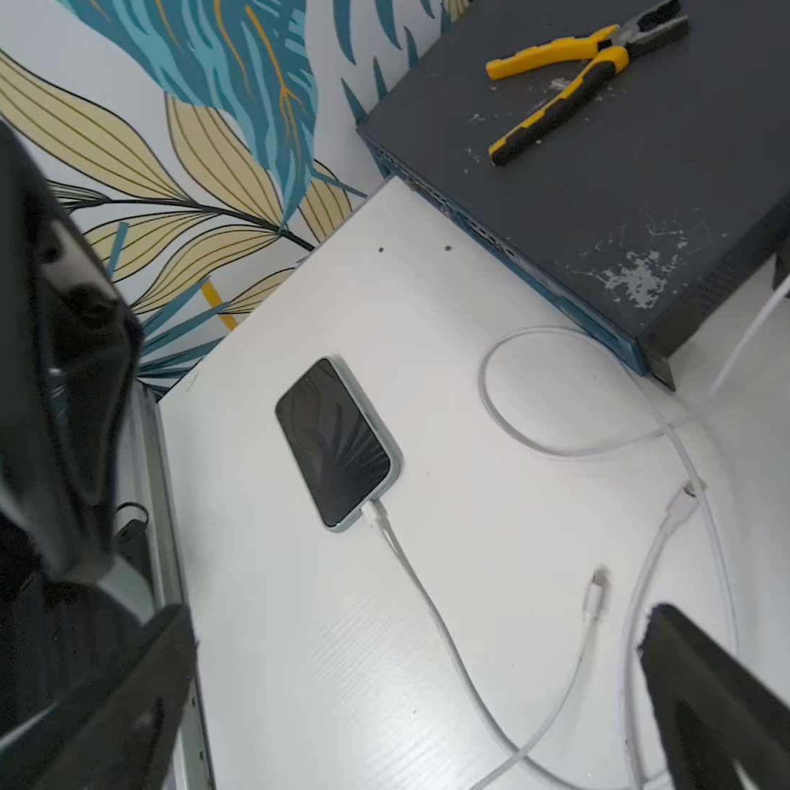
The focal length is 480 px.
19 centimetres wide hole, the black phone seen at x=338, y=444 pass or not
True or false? true
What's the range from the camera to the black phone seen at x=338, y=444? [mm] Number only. 402
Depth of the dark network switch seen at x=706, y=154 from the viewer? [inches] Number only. 12
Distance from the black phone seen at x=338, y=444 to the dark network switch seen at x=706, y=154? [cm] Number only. 33
